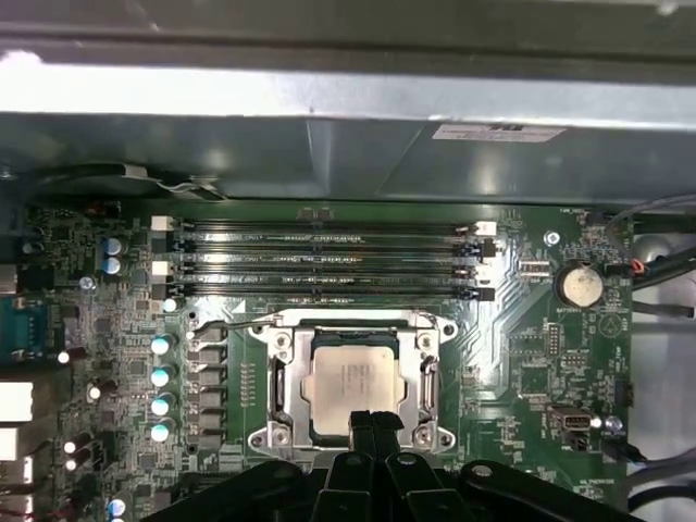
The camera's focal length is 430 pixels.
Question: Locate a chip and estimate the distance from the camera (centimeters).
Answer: (355, 374), 20.5 cm

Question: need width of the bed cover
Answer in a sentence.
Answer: I don't see any bed cover in this image.

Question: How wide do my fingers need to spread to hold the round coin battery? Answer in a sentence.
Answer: To grasp the round coin battery, the gripper must open about 2.3 cm.

